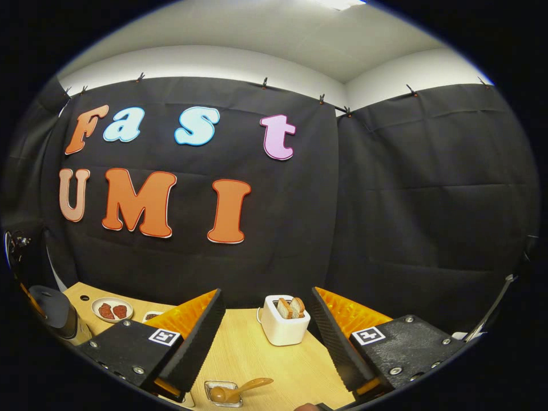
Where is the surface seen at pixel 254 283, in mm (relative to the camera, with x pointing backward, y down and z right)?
(-863, 456, -96)

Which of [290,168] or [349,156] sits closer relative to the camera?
[290,168]

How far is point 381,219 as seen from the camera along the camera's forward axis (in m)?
0.768

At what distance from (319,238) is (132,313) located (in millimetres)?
1058

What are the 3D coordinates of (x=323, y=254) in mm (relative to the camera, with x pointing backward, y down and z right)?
(-991, 316, 289)

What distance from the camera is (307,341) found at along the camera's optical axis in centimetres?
51.9

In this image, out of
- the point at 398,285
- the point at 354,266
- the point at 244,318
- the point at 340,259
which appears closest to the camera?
the point at 398,285

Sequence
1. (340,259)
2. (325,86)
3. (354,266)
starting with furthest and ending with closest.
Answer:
(325,86), (340,259), (354,266)

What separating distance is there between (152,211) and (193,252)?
0.948 feet

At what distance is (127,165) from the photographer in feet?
2.117

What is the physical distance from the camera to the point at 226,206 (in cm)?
81.0

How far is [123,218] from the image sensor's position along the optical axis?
2.108 feet

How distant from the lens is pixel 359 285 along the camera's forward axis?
2.482 ft

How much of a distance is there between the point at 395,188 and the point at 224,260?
2.988 ft

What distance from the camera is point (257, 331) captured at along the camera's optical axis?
0.588 meters

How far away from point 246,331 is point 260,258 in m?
0.411

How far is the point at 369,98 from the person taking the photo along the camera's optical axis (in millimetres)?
1321

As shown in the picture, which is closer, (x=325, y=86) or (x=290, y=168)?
(x=290, y=168)

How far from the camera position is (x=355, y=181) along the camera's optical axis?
0.958 m

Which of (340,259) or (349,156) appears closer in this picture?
(340,259)

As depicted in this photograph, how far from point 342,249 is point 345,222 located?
172 millimetres

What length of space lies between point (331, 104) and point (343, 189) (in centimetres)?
69.2

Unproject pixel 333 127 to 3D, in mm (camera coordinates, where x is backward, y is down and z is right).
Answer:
(-1034, -567, 385)
